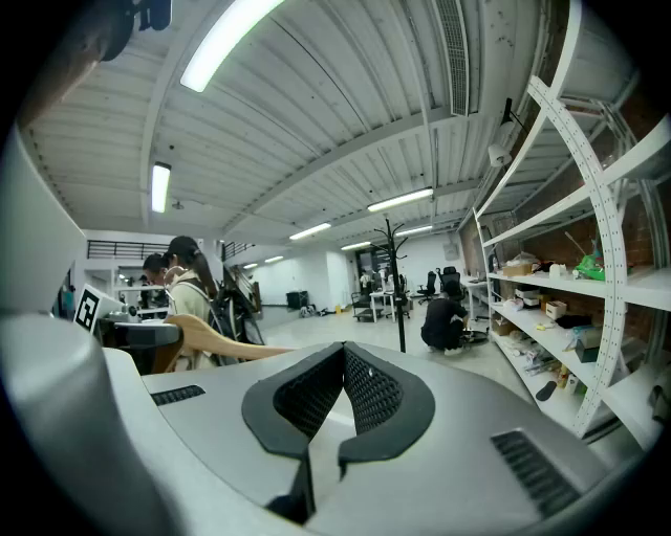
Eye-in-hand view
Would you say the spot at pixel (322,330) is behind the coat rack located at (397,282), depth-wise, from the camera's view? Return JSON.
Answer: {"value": true}
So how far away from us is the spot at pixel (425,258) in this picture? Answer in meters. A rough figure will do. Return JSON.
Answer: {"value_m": 5.07}
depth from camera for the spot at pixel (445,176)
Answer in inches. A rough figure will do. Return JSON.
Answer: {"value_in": 95}
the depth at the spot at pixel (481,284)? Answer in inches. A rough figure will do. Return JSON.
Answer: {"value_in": 101}
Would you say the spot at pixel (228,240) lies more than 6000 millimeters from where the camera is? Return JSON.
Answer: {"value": false}
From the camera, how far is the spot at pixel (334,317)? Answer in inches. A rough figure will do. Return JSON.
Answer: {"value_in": 195}
